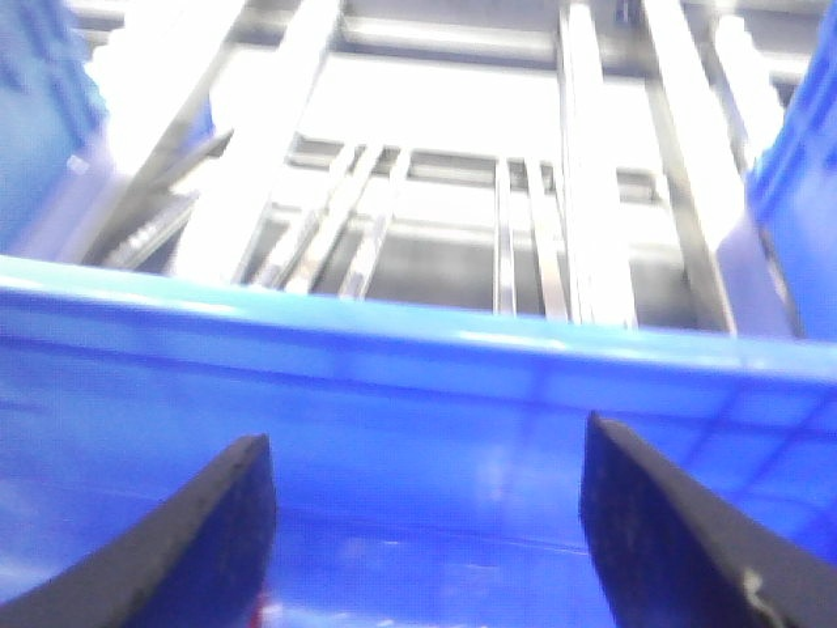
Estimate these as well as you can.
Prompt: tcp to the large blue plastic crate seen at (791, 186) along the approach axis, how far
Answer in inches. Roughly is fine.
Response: 14 in.

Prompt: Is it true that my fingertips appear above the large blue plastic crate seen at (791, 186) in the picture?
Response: No.

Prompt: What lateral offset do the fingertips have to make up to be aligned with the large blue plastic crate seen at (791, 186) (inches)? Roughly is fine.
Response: Right: 10 in.

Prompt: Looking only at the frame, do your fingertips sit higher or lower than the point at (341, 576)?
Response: Higher.

